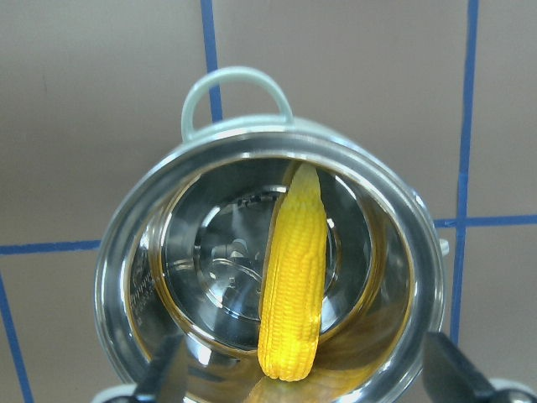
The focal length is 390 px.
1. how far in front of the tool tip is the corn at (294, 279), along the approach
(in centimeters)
14.0 centimeters.
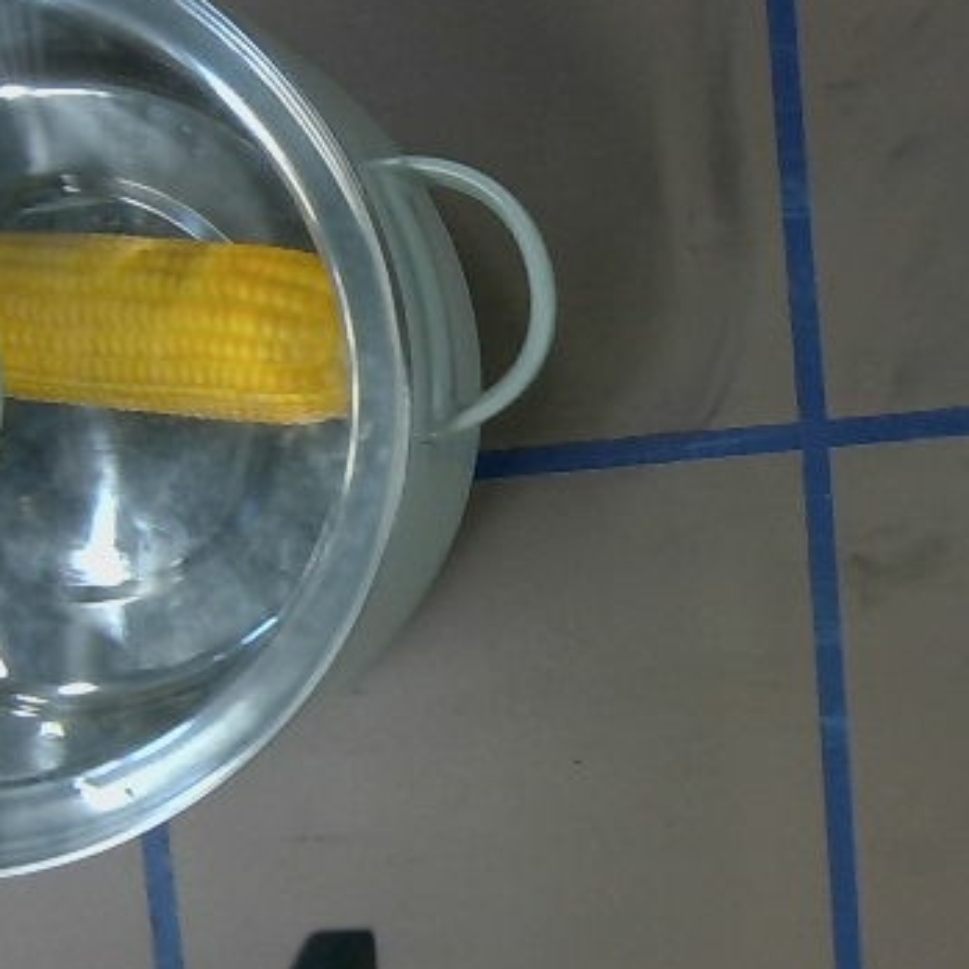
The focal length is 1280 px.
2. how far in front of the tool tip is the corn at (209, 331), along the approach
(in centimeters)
19.5 centimeters.
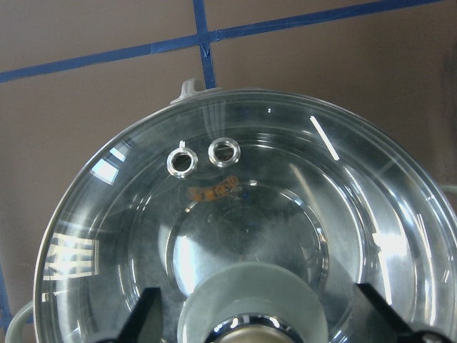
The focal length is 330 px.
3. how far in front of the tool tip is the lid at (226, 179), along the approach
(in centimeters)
10.6 centimeters.
